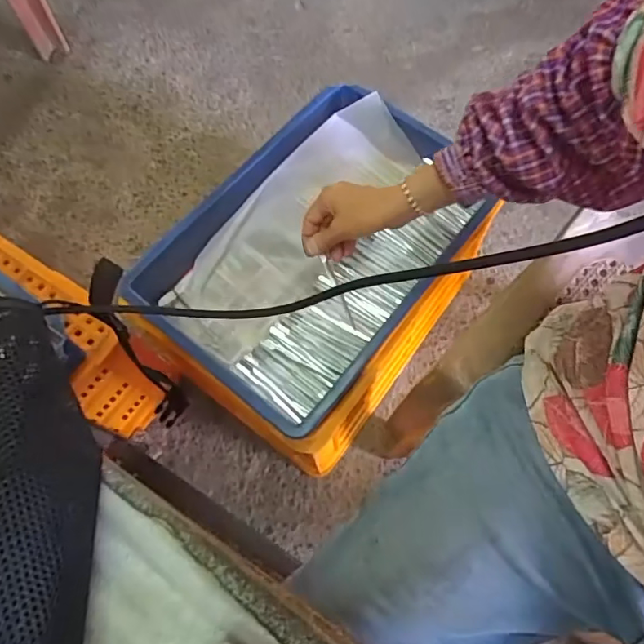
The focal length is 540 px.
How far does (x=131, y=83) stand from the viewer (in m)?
1.150

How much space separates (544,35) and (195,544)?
4.204 feet

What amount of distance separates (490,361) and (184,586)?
354 mm

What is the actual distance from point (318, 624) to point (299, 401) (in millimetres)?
305

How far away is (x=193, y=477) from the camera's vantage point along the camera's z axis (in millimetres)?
889

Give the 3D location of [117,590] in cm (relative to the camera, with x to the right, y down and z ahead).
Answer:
(-12.0, 15.7, 33.5)

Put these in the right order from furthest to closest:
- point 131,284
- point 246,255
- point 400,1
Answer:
point 400,1 → point 246,255 → point 131,284

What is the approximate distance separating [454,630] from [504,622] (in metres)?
0.038

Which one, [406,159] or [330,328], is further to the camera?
[406,159]

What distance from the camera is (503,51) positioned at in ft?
3.796

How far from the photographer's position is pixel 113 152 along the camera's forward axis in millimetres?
1093

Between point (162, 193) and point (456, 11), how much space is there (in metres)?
0.803

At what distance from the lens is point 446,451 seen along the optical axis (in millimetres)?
430

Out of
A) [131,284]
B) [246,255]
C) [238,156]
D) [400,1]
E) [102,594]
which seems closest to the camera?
[102,594]

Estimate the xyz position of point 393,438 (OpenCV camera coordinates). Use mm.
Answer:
(120, 191, 897)

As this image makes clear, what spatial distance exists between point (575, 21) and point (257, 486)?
1.220 m

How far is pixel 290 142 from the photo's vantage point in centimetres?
71.1

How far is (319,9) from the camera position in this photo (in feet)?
3.886

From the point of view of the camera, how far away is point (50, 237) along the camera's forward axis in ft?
3.386

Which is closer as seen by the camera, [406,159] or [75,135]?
[406,159]

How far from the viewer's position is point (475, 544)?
40.6 centimetres

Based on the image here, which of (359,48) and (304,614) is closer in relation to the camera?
(304,614)

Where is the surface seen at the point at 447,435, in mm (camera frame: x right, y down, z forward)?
(104, 93, 445)
